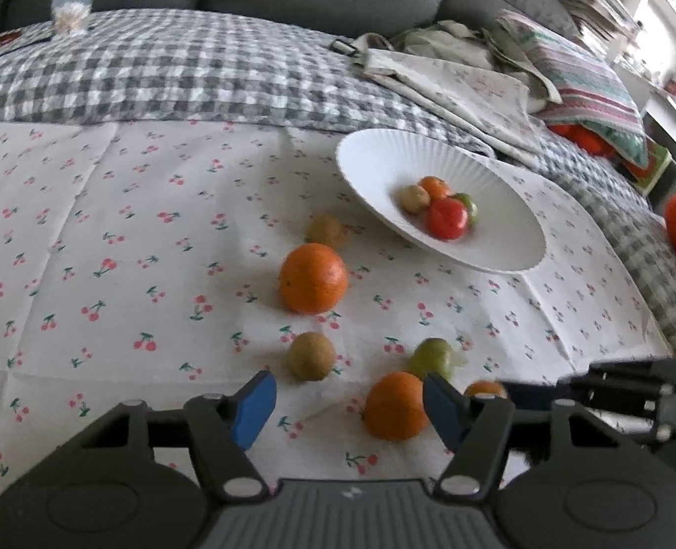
Pixel 411,0 is how far from the camera (millimeters)? No need to be exact. -> 712mm
Can you tell me which is farther away, pixel 420,112 or the white ribbed plate at 386,157? -> pixel 420,112
In this image, which is closer: pixel 571,391 or pixel 379,359? -> pixel 571,391
What's the depth to pixel 586,29 (millimeters)? No need to be exact. -> 850mm
Depth-wise, how much farther is pixel 503,14 than pixel 533,183 (millimeters)? No need to be exact. -> 187mm
